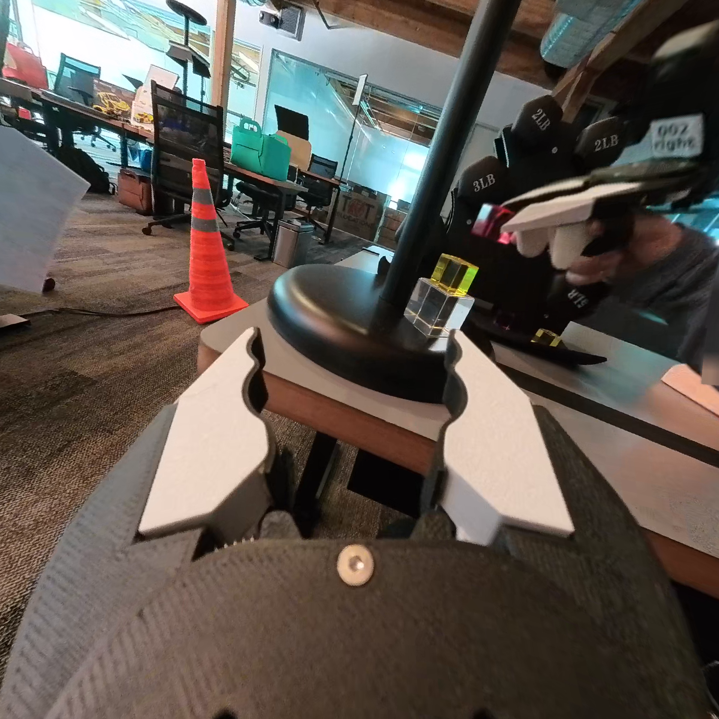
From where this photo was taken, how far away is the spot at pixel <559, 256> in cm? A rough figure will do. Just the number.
26

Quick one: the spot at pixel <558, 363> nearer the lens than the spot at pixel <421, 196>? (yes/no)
no

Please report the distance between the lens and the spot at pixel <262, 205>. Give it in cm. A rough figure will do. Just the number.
310

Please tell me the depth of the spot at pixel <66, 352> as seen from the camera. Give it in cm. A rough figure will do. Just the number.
110

